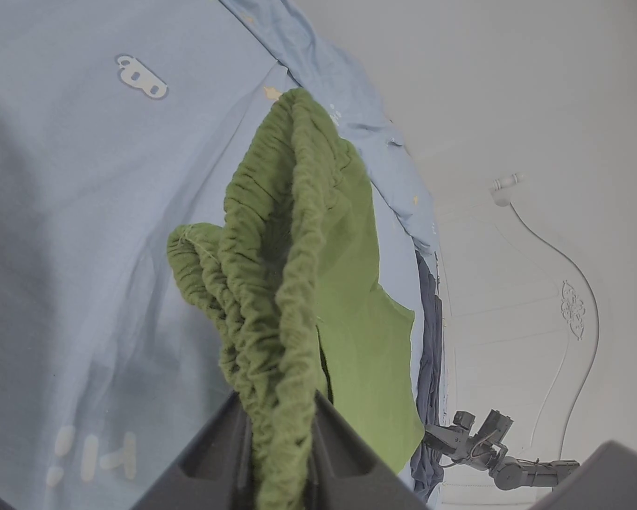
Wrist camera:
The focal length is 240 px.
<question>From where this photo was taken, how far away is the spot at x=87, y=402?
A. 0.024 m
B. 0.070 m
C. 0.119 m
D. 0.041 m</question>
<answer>B. 0.070 m</answer>
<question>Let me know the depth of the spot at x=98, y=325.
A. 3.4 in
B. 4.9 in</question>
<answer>A. 3.4 in</answer>
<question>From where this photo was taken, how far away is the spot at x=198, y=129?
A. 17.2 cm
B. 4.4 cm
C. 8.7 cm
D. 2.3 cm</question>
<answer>A. 17.2 cm</answer>
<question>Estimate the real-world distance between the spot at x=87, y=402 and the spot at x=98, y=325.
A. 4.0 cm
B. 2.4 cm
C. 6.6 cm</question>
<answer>A. 4.0 cm</answer>
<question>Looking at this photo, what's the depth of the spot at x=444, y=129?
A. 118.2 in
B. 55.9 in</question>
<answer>B. 55.9 in</answer>
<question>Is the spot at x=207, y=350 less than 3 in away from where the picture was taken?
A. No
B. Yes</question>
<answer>A. No</answer>
